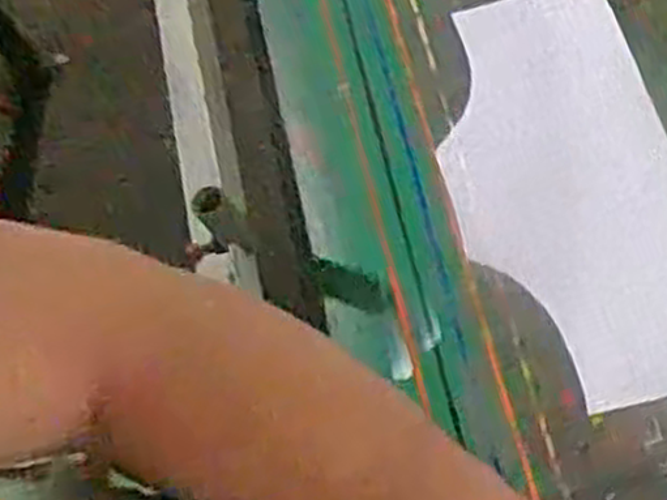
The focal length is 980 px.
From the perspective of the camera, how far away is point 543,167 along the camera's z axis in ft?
2.096

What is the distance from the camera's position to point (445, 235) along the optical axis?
24.88 inches

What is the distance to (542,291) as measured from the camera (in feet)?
2.004

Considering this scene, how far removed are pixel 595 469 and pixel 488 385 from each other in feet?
0.275

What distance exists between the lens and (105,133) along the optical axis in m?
1.987

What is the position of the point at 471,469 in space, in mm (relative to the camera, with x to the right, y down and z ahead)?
(68, 107, 485)

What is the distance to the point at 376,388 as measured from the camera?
1.538 feet

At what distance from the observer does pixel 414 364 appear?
0.609m

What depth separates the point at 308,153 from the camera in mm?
729

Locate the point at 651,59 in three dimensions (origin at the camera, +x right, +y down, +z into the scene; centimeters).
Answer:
(22.9, -13.9, 67.9)

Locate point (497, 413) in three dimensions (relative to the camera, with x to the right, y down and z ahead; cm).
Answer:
(9.9, 9.9, 59.2)

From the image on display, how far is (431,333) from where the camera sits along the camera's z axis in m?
0.616

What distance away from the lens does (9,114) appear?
194.5cm
